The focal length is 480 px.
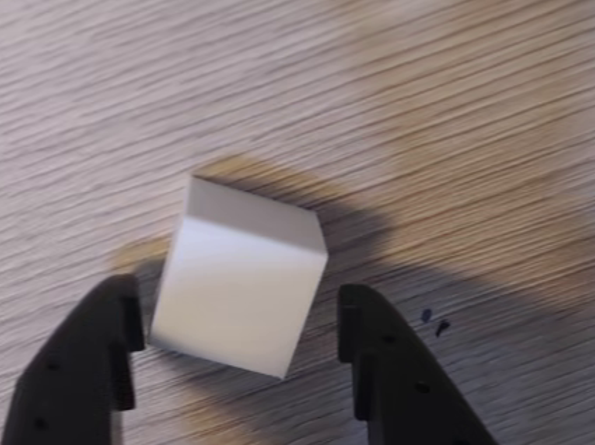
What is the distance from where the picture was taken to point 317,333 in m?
0.133

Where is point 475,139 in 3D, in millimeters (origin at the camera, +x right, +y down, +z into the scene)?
(45, -21, 128)

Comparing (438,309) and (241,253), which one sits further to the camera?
(438,309)

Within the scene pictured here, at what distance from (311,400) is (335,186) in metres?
0.062

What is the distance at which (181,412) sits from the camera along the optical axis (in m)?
0.133

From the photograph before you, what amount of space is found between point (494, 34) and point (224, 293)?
0.089 metres

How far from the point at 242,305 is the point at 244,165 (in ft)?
0.125

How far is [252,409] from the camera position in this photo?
13.5cm

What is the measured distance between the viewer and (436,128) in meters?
0.126

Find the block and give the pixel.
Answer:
(238,276)

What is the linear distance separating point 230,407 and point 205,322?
46 mm

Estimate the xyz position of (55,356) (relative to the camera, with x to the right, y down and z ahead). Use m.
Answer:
(-0.046, 0.025, 0.089)

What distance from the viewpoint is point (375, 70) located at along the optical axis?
12.2cm

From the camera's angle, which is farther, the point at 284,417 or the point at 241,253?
the point at 284,417

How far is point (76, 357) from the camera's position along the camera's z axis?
0.293 ft

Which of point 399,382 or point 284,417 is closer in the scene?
point 399,382

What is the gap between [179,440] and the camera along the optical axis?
0.135m

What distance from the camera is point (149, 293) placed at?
4.94 inches
